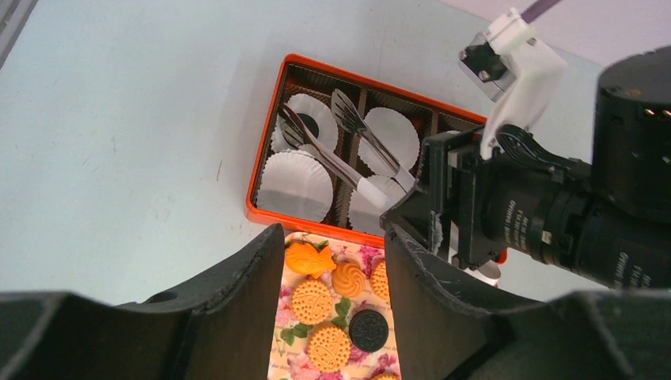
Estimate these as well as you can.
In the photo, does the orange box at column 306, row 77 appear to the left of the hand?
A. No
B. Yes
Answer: B
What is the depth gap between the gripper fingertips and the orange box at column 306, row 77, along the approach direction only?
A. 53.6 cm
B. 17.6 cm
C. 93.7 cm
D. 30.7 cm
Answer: D
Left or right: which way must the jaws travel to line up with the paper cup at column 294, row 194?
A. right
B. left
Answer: B
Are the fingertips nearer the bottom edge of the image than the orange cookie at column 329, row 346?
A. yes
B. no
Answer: B
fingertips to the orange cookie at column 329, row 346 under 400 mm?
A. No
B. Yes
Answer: B
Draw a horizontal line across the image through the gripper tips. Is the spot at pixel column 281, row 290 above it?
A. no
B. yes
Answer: A
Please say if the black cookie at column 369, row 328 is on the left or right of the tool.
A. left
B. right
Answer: B
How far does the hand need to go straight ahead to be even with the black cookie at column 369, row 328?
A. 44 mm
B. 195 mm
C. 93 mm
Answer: A
